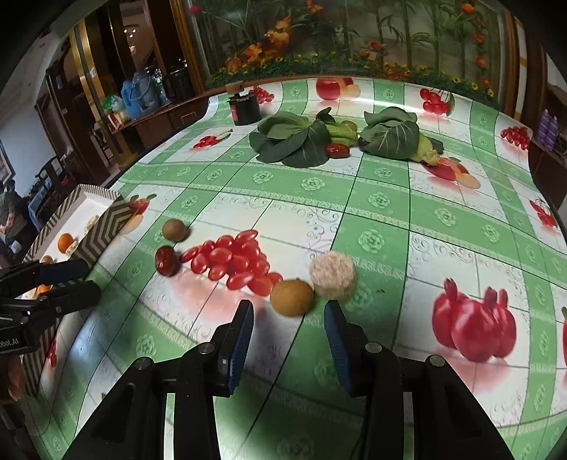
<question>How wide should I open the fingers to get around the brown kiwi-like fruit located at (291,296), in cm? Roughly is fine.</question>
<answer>3 cm.</answer>
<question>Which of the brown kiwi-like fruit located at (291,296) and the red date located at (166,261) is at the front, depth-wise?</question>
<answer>The brown kiwi-like fruit.</answer>
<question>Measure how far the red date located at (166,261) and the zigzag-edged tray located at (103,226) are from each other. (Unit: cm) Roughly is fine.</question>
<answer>14 cm.</answer>
